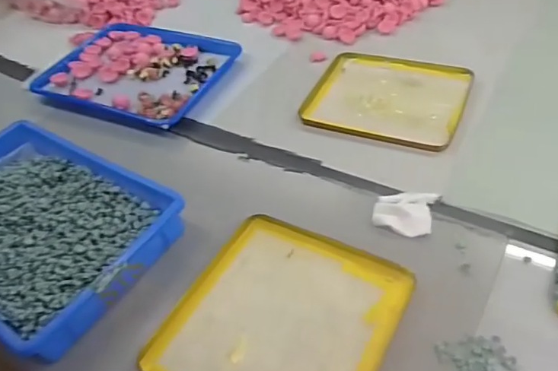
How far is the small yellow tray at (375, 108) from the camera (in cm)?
81.8
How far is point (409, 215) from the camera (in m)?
0.64
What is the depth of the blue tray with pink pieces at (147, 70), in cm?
93.6
